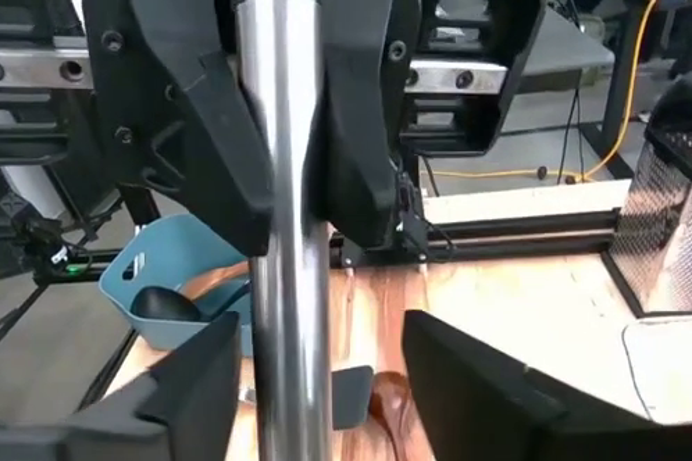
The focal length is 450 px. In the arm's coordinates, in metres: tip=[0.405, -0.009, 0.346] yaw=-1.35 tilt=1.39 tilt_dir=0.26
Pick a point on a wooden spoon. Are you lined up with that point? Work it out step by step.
Wooden spoon: at (391, 393)
Spot straight below the gripper: (329, 325)
Error right in the picture ~ 0.034 m
Error up in the picture ~ 0.249 m (as if seen from straight overhead; perspective puts the point's pixel below the landing spot)
Picture right, in the arm's axes = (cos(yaw), sin(yaw)) = (cos(-1.35), sin(-1.35)) = (0.219, -0.976)
Picture up, in the arm's axes = (-sin(yaw), cos(yaw)) = (0.976, 0.219)
Move = error right * picture right + error up * picture up = 0.034 * (0.219, -0.976) + 0.249 * (0.976, 0.219) = (0.250, 0.021) m
Goal = tip + move = (0.405, -0.009) + (0.250, 0.021) = (0.655, 0.012) m
Length of the move = sqrt(0.250**2 + 0.021**2) = 0.251 m
Lined up (within 0.02 m)? 0.251 >= 0.02, so no
